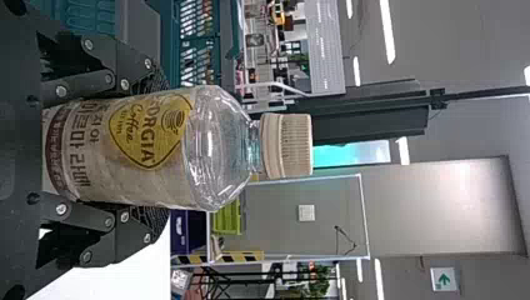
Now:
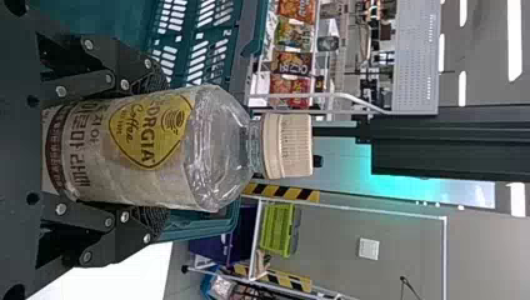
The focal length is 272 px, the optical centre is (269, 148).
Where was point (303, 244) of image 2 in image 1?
[250, 221]
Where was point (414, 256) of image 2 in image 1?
[341, 210]
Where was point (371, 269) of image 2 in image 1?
[311, 228]
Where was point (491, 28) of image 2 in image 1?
[371, 20]
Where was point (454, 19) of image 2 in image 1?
[343, 11]
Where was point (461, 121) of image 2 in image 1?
[363, 96]
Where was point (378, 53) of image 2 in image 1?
[284, 43]
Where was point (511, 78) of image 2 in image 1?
[390, 61]
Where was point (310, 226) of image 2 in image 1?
[255, 205]
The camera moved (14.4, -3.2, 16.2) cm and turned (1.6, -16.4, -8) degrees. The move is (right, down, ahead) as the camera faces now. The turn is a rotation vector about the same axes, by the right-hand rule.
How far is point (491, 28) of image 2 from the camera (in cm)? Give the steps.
Same point in image 1: (371, 20)
Lens distortion: small
Corrected for the turn = (371, 20) rotated by (-1.6, 16.4, 8) degrees = (492, 31)
Parallax in y = 31 - 28 = 3 px, too small to triangulate
Depth ≈ 441.9 cm
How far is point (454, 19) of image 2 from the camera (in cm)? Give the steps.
Same point in image 1: (343, 11)
Lens distortion: small
Corrected for the turn = (343, 11) rotated by (-1.6, 16.4, 8) degrees = (456, 21)
Parallax in x = 456 - 454 = 2 px, too small to triangulate
Depth ≈ 566.8 cm
